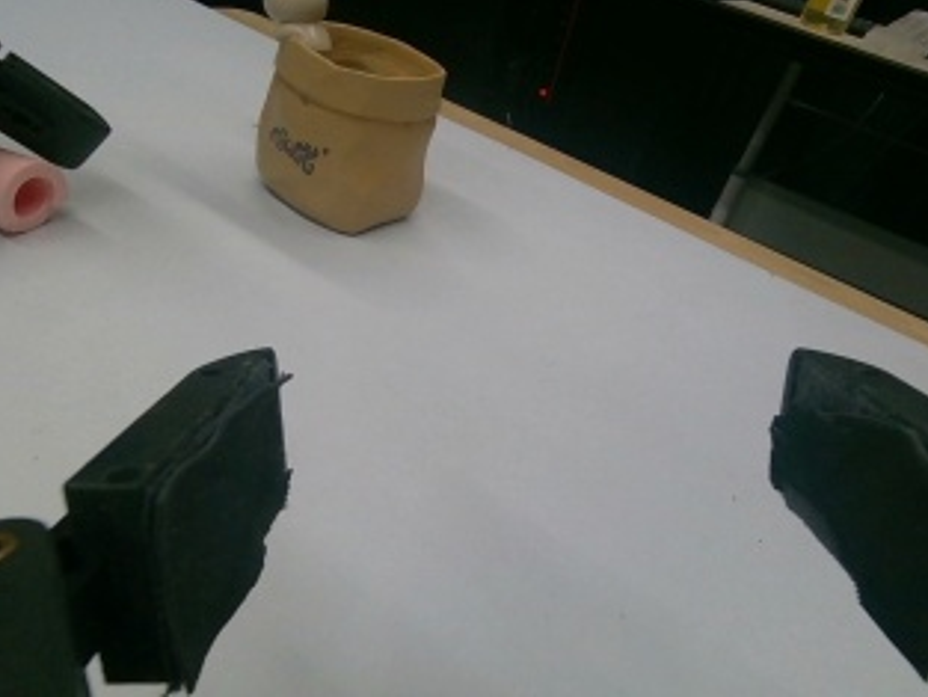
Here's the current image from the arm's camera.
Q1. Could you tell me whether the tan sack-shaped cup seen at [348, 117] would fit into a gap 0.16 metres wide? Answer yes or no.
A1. yes

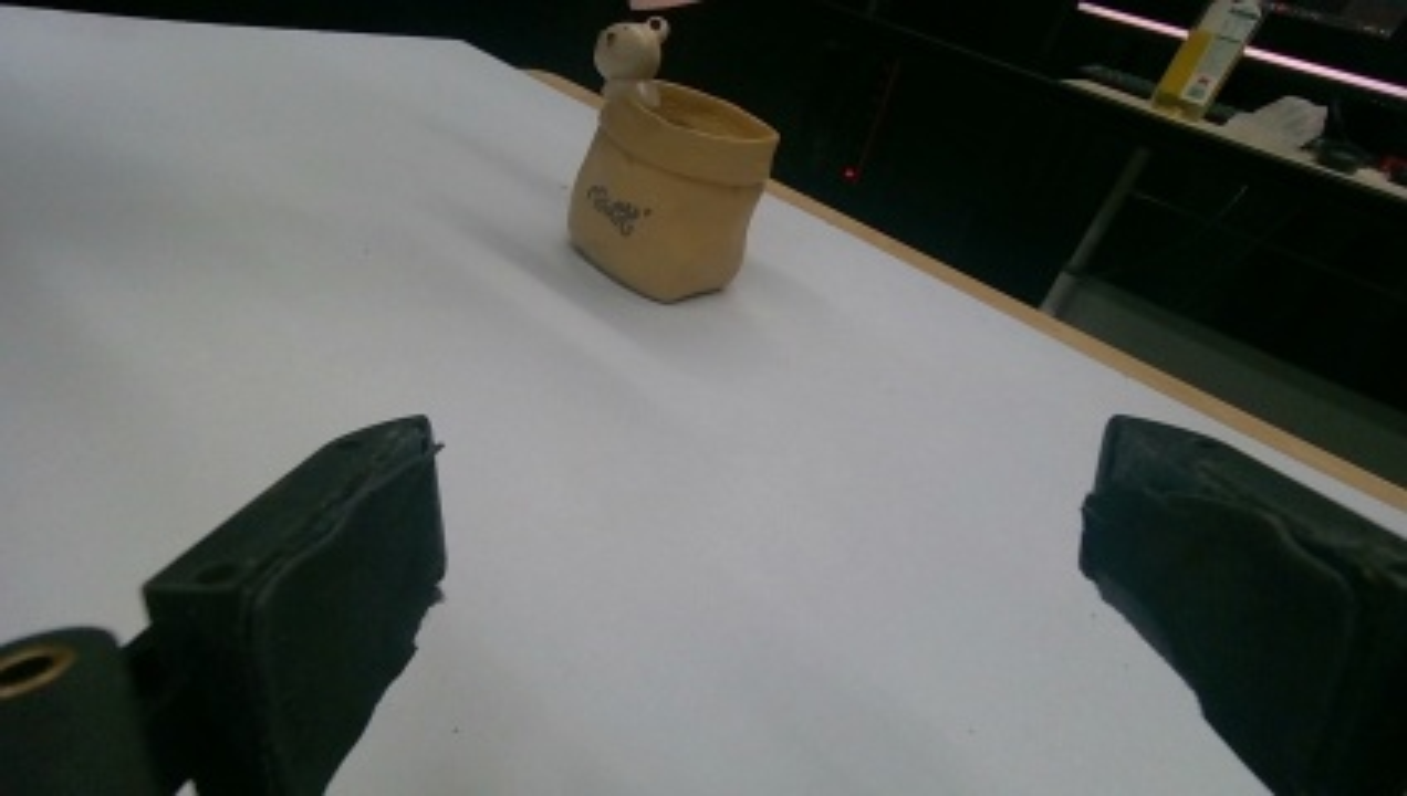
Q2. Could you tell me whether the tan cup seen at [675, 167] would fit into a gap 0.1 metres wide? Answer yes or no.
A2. yes

